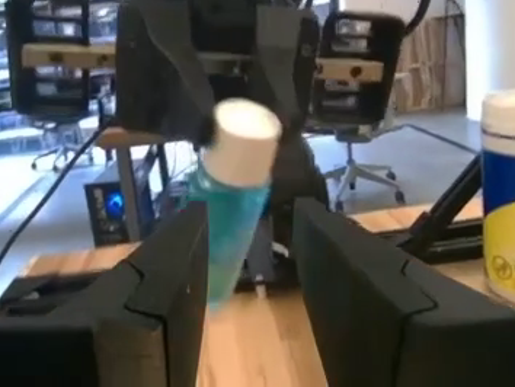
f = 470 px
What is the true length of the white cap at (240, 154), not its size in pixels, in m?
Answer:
0.028 metres
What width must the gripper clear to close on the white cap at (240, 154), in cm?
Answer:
2.0 centimetres
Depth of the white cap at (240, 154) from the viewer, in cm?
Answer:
14.8 centimetres
